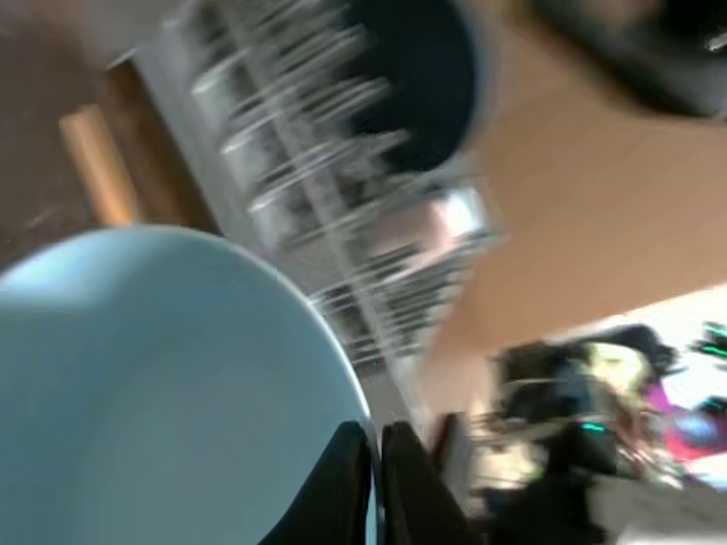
The surface at [388, 167] is more remote from the camera than the surface at [79, 203] by 282 millimetres.
In camera coordinates, the surface at [280, 342] has a depth of 127 millimetres.
Looking at the surface at [102, 268] and the surface at [353, 460], the one further back is the surface at [102, 268].
